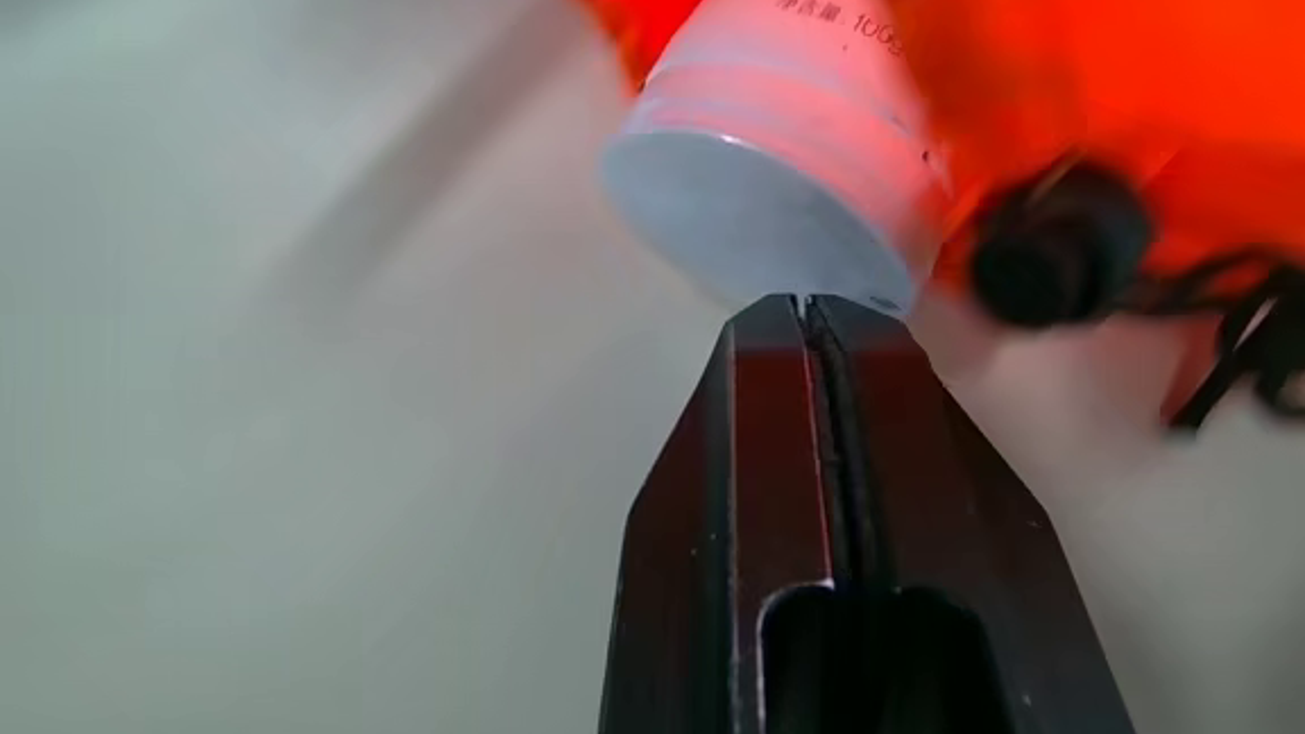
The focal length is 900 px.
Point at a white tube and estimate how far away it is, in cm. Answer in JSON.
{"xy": [794, 121], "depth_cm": 9.8}
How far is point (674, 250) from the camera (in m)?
0.11
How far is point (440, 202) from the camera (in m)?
0.13
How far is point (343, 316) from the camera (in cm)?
12.4
